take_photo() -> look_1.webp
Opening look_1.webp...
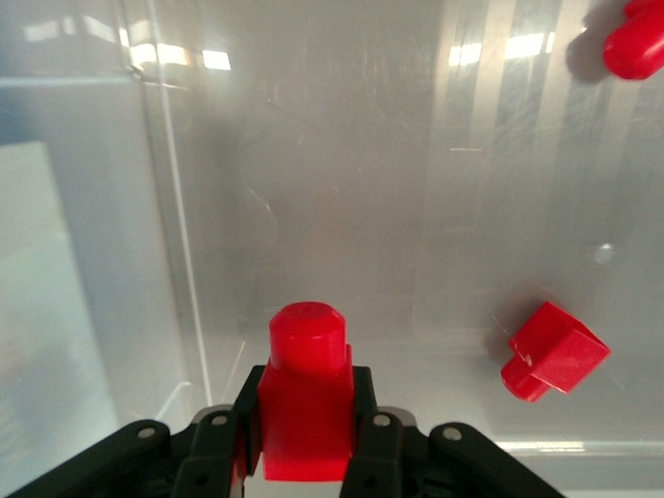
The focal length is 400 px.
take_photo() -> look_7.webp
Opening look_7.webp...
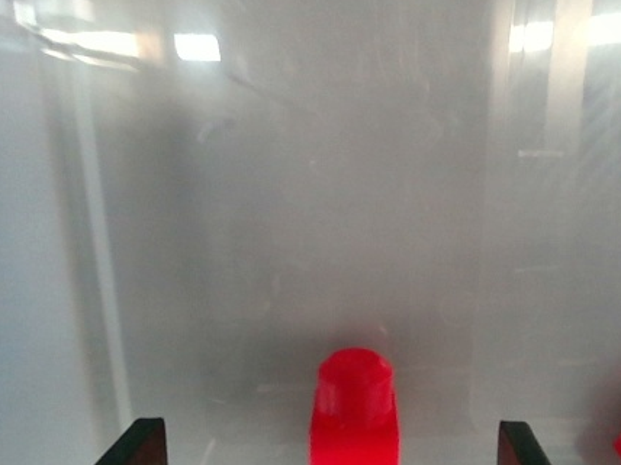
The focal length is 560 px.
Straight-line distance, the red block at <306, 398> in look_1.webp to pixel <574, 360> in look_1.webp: 178 mm.
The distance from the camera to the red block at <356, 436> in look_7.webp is 189 mm.
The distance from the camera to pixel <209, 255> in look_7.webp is 214 mm.
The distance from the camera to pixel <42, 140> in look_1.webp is 212 mm.
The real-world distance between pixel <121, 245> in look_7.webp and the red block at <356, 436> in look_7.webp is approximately 111 mm.
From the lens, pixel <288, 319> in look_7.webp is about 218 mm away.
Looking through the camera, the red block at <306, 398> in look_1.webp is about 131 mm away.
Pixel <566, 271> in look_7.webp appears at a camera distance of 202 mm.
